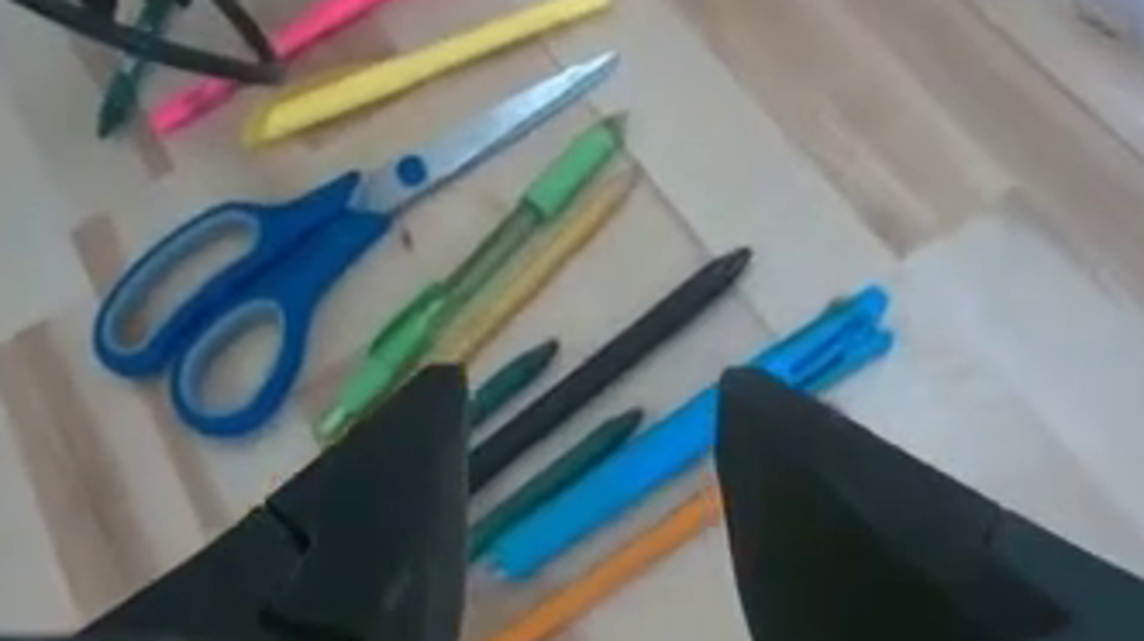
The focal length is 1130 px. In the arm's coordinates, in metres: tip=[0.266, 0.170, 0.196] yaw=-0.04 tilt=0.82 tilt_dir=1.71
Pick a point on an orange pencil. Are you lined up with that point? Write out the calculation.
Orange pencil: at (680, 525)
Where the gripper would land if lowered straight down: (677, 627)
Error right in the image: about 0.002 m
Error up in the image: about 0.027 m
Image right, in the arm's axes = (cos(yaw), sin(yaw)) = (cos(-0.04), sin(-0.04)) = (0.999, -0.040)
Image up, in the arm's axes = (-sin(yaw), cos(yaw)) = (0.040, 0.999)
Move = error right * image right + error up * image up = 0.002 * (0.999, -0.040) + 0.027 * (0.040, 0.999) = (0.003, 0.027) m
Target = tip + move = (0.266, 0.170) + (0.003, 0.027) = (0.269, 0.197) m
Distance to move = sqrt(0.003^2 + 0.027^2) = 0.027 m
Lined up (within 0.02 m)? 0.027 >= 0.02, so no
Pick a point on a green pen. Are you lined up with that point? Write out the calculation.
Green pen: at (422, 325)
Where the gripper would land if lowered straight down: (677, 627)
Error right in the image: about -0.074 m
Error up in the image: about 0.090 m
Image right, in the arm's axes = (cos(yaw), sin(yaw)) = (cos(-0.04), sin(-0.04)) = (0.999, -0.040)
Image up, in the arm's axes = (-sin(yaw), cos(yaw)) = (0.040, 0.999)
Move = error right * image right + error up * image up = -0.074 * (0.999, -0.040) + 0.090 * (0.040, 0.999) = (-0.070, 0.093) m
Target = tip + move = (0.266, 0.170) + (-0.070, 0.093) = (0.196, 0.263) m
Distance to move = sqrt((-0.070)^2 + 0.093^2) = 0.116 m
Lined up (within 0.02 m)? 0.116 >= 0.02, so no
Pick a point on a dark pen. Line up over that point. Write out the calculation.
Dark pen: at (697, 294)
Where the gripper would land if lowered straight down: (677, 627)
Error right in the image: about 0.011 m
Error up in the image: about 0.096 m
Image right, in the arm's axes = (cos(yaw), sin(yaw)) = (cos(-0.04), sin(-0.04)) = (0.999, -0.040)
Image up, in the arm's axes = (-sin(yaw), cos(yaw)) = (0.040, 0.999)
Move = error right * image right + error up * image up = 0.011 * (0.999, -0.040) + 0.096 * (0.040, 0.999) = (0.015, 0.095) m
Target = tip + move = (0.266, 0.170) + (0.015, 0.095) = (0.281, 0.265) m
Distance to move = sqrt(0.015^2 + 0.095^2) = 0.096 m
Lined up before moving (within 0.02 m)? 0.096 >= 0.02, so no
